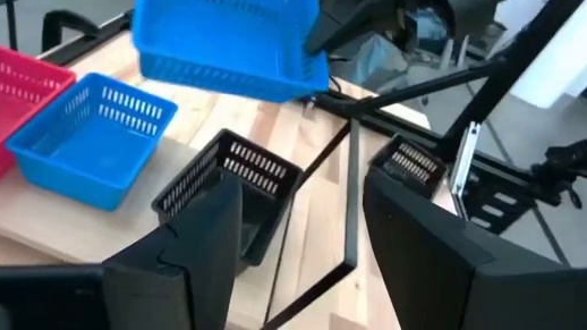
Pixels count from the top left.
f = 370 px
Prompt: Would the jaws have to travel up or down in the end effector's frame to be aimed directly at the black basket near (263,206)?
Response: down

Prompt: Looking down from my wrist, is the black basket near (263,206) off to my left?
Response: yes

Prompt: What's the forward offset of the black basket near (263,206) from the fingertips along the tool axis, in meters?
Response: 0.298 m

